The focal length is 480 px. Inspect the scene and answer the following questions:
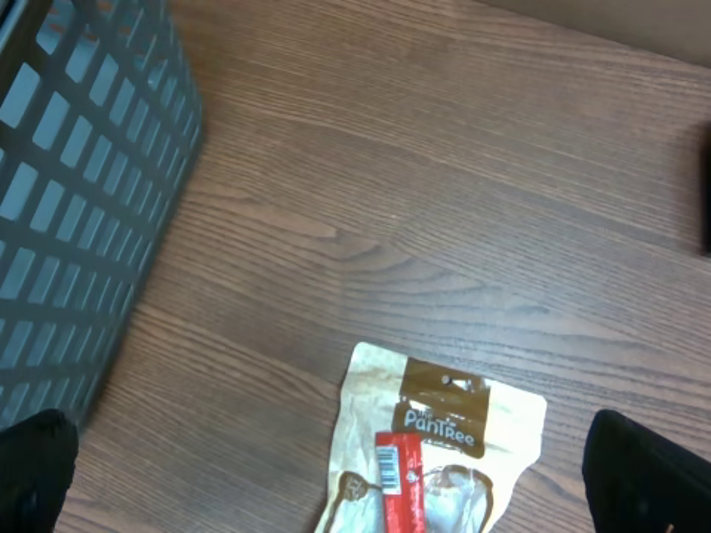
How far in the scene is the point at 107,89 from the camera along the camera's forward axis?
0.248 m

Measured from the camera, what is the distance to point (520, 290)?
40.9 centimetres

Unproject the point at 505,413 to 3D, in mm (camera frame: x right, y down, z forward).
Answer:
(116, 115, 382)

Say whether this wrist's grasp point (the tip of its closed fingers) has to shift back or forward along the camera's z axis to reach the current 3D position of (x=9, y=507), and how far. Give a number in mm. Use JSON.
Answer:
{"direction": "back", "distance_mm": 22}

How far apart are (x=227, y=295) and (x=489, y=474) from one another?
0.820ft

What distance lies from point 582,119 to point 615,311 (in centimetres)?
17.0

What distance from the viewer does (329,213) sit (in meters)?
0.421

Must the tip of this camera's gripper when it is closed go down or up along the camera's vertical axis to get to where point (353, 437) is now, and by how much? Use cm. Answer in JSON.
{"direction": "down", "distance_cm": 9.8}

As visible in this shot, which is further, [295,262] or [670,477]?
[295,262]

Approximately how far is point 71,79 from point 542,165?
36.5 cm

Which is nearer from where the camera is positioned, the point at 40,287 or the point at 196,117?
the point at 40,287

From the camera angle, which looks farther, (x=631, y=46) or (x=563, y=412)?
(x=631, y=46)

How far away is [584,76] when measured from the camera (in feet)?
1.459

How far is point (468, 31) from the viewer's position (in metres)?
0.454

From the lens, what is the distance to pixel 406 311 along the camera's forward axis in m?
0.405

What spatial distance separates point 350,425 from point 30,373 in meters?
0.223

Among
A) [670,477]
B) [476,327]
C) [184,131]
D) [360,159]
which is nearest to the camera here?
[670,477]

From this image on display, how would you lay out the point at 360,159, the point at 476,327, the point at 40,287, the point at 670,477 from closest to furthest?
the point at 670,477 → the point at 40,287 → the point at 476,327 → the point at 360,159

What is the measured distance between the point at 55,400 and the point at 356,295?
9.26 inches

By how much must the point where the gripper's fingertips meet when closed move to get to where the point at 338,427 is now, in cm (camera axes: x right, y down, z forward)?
(-0.6, 9.3, 28.5)

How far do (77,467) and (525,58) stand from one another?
530mm

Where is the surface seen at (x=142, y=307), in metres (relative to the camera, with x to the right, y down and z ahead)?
(-0.185, 0.035, 0.406)

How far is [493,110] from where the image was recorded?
0.439 metres

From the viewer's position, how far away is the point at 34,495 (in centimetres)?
7.8

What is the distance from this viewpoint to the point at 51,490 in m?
0.082

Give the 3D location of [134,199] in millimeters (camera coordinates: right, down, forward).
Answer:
(-153, -47, 322)

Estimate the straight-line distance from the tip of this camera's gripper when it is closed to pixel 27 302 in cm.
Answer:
21.7
